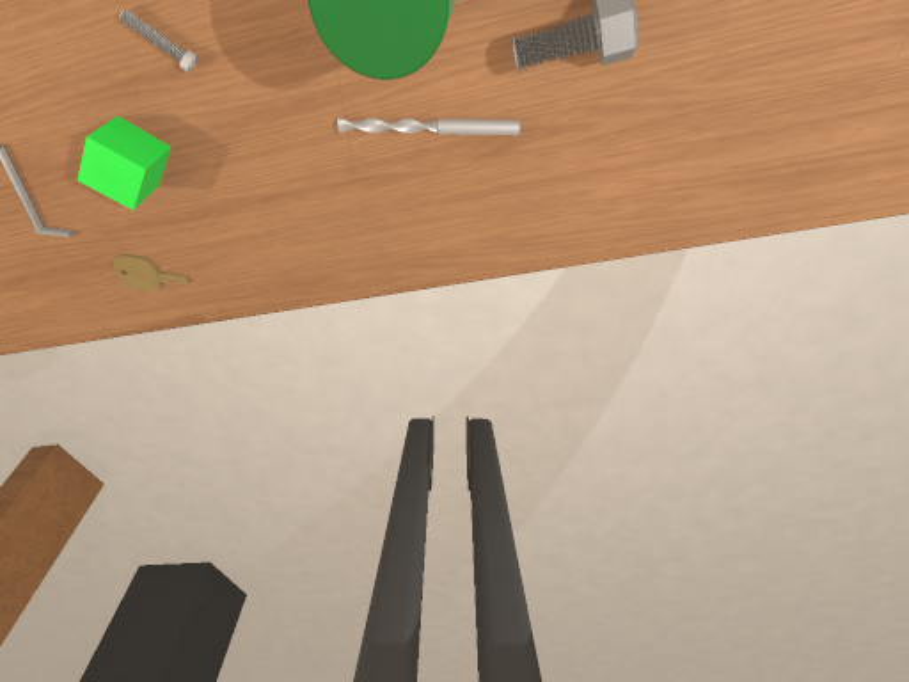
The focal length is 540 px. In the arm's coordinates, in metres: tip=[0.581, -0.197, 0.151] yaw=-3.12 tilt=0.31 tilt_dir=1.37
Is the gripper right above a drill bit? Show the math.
Drill bit: at (435, 126)
Where the gripper would land: (475, 170)
Error right in the picture ≈ -0.020 m
Error up in the picture ≈ 0.024 m
Picture right, in the arm's axes = (cos(yaw), sin(yaw)) = (cos(-3.12), sin(-3.12)) = (-1.000, -0.022)
Picture up, in the arm's axes = (-sin(yaw), cos(yaw)) = (0.022, -1.000)
Move = error right · picture right + error up · picture up = -0.020 · (-1.000, -0.022) + 0.024 · (0.022, -1.000) = (0.021, -0.024) m
Goal = tip + move = (0.581, -0.197) + (0.021, -0.024) = (0.602, -0.221) m
Length of the move = √(0.021² + (-0.024)²) = 0.032 m
Lined up (within 0.02 m)? 0.032 ≥ 0.02, so no
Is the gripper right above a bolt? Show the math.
Bolt: at (584, 36)
Where the gripper would land: (475, 170)
Error right in the picture ≈ 0.046 m
Error up in the picture ≈ 0.070 m
Picture right, in the arm's axes = (cos(yaw), sin(yaw)) = (cos(-3.12), sin(-3.12)) = (-1.000, -0.022)
Picture up, in the arm's axes = (-sin(yaw), cos(yaw)) = (0.022, -1.000)
Move = error right · picture right + error up · picture up = 0.046 · (-1.000, -0.022) + 0.070 · (0.022, -1.000) = (-0.044, -0.071) m
Goal = tip + move = (0.581, -0.197) + (-0.044, -0.071) = (0.537, -0.268) m
Length of the move = √((-0.044)² + (-0.071)²) = 0.084 m
Lined up (within 0.02 m)? 0.084 ≥ 0.02, so no
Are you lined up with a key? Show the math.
Key: at (142, 274)
Where the gripper would land: (475, 170)
Error right in the picture ≈ -0.217 m
Error up in the picture ≈ -0.081 m
Picture right, in the arm's axes = (cos(yaw), sin(yaw)) = (cos(-3.12), sin(-3.12)) = (-1.000, -0.022)
Picture up, in the arm's axes = (-sin(yaw), cos(yaw)) = (0.022, -1.000)
Move = error right · picture right + error up · picture up = -0.217 · (-1.000, -0.022) + (-0.081) · (0.022, -1.000) = (0.215, 0.086) m
Goal = tip + move = (0.581, -0.197) + (0.215, 0.086) = (0.796, -0.111) m
Length of the move = √(0.215² + 0.086²) = 0.232 m
Lined up (within 0.02 m)? 0.232 ≥ 0.02, so no
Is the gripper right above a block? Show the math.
Block: at (123, 162)
Where the gripper would land: (475, 170)
Error right in the picture ≈ -0.179 m
Error up in the picture ≈ 0.009 m
Picture right, in the arm's axes = (cos(yaw), sin(yaw)) = (cos(-3.12), sin(-3.12)) = (-1.000, -0.022)
Picture up, in the arm's axes = (-sin(yaw), cos(yaw)) = (0.022, -1.000)
Move = error right · picture right + error up · picture up = -0.179 · (-1.000, -0.022) + 0.009 · (0.022, -1.000) = (0.179, -0.005) m
Goal = tip + move = (0.581, -0.197) + (0.179, -0.005) = (0.760, -0.202) m
Length of the move = √(0.179² + (-0.005)²) = 0.179 m
Lined up (within 0.02 m)? 0.179 ≥ 0.02, so no
